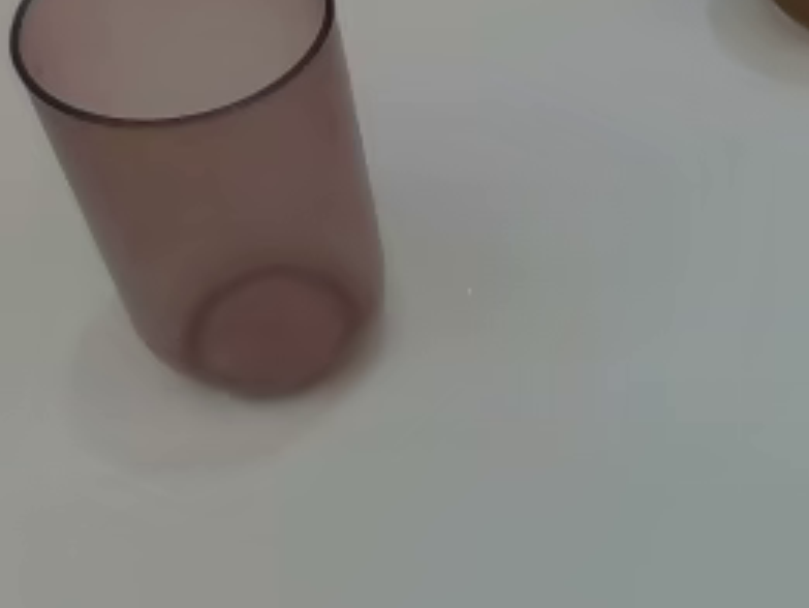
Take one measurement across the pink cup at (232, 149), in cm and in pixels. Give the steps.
True span ~ 6.0 cm
Edge pixels: (85, 217), (353, 94)
Apparent span = sqrt((353 - 85)**2 + (217 - 94)**2) = 295 px
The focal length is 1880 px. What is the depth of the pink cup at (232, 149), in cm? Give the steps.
Depth = focal length * true span / apparent span = 1880 * 6.0 / 295 = 38.2 cm
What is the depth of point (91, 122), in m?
0.36
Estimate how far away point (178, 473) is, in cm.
42.8
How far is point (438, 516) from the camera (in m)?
0.42
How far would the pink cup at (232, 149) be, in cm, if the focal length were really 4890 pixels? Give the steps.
Depth = focal length * true span / apparent span = 4890 * 6.0 / 295 = 99.5 cm
